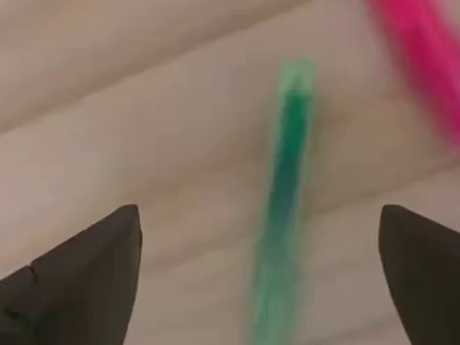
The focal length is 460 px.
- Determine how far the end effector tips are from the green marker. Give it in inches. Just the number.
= 0.8
